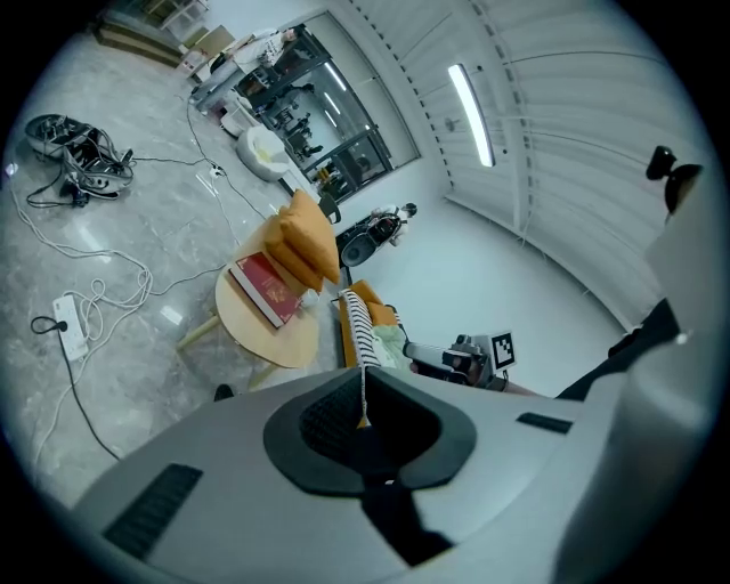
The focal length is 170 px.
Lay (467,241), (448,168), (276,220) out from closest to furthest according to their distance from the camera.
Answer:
(276,220) → (467,241) → (448,168)

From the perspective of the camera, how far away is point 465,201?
274.4 cm

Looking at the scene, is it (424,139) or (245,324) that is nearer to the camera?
(245,324)

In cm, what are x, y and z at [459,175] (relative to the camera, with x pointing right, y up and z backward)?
(180.5, 209.6, -263.7)

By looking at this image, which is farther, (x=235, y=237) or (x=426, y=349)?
(x=235, y=237)

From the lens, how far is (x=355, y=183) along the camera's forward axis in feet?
10.329

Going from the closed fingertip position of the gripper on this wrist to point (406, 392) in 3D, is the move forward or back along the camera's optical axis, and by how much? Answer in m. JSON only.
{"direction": "back", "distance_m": 0.036}

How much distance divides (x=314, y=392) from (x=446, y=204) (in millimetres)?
4055

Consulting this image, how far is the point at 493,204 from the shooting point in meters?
2.248

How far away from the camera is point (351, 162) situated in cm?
290.2

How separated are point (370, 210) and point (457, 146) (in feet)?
6.371

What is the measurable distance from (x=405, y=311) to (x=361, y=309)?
71.3 cm

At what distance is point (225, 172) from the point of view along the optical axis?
129.5cm

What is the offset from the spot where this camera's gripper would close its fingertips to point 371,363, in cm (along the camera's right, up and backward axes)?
(6.6, -57.0, -123.2)

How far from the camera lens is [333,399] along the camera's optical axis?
0.255 feet

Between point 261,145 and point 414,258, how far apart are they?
2952mm

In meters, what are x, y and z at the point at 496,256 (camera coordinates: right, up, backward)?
(1.817, 0.422, -1.970)

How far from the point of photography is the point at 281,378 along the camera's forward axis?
3.076 ft

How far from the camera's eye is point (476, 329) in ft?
5.286

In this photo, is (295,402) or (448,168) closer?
(295,402)

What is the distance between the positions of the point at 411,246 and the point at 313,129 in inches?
111.62

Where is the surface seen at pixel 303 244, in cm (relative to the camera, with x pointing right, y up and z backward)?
(-23.8, 17.4, -67.4)

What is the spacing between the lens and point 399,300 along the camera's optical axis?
7.936ft

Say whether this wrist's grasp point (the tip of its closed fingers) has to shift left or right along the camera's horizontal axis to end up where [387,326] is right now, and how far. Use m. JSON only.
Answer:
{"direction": "right", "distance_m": 0.250}

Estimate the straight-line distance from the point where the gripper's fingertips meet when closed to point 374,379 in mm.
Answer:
17

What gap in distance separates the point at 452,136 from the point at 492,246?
6.262 feet

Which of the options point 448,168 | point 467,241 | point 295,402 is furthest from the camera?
point 448,168
